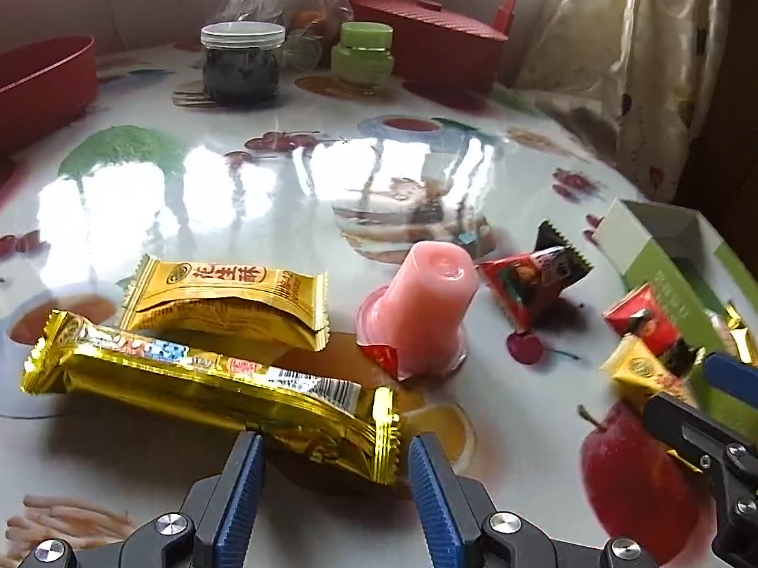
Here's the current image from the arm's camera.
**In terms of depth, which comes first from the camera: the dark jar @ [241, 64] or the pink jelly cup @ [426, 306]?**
the pink jelly cup

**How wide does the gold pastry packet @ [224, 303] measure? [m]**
0.027 m

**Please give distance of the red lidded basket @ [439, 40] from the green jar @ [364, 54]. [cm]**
10.8 cm

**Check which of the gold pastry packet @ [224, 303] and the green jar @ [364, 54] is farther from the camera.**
the green jar

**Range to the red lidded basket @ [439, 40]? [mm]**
350 mm

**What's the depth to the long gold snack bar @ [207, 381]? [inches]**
4.7 in

